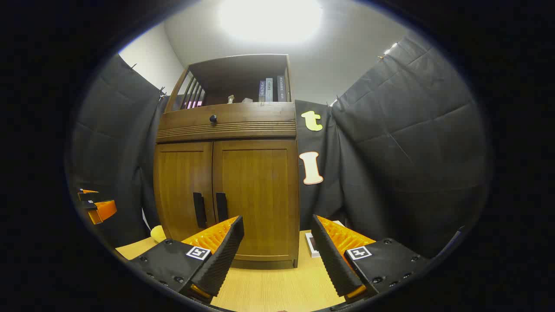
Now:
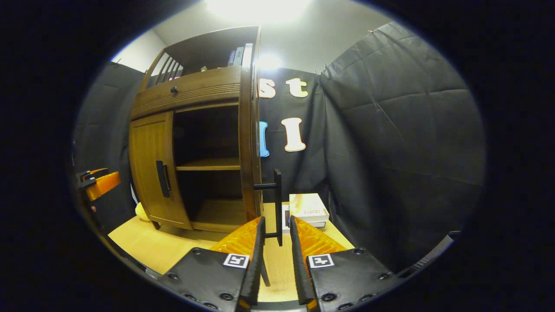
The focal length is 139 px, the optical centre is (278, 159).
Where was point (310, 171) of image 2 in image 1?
[327, 202]
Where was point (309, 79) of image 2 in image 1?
[322, 111]
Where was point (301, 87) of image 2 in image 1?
[316, 120]
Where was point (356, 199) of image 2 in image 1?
[373, 223]
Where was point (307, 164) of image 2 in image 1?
[323, 195]
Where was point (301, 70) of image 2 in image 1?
[314, 102]
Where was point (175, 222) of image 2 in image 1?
hidden
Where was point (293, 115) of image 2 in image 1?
[310, 150]
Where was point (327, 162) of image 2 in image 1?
[342, 191]
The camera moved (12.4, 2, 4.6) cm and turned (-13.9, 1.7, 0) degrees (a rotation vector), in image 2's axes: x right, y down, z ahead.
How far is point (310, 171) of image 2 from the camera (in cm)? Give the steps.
Match in image 1: (327, 202)
Lens distortion: too large to triangulate
Depth by eye ≈ 118.8 cm
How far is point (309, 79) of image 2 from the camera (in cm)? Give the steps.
Match in image 1: (322, 111)
Lens distortion: too large to triangulate
Depth by eye ≈ 117.6 cm
